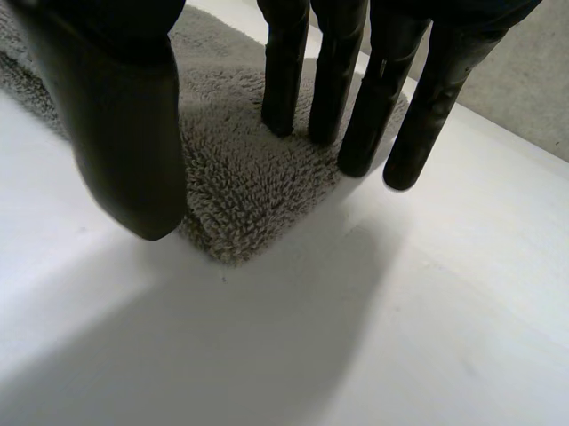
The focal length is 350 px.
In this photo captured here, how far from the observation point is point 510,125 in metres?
0.600

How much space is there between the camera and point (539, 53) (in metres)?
0.547

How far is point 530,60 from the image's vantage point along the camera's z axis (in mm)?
557

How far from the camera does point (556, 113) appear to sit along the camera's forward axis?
1.840ft

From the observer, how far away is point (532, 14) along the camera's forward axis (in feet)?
1.760

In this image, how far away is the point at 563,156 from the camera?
575mm
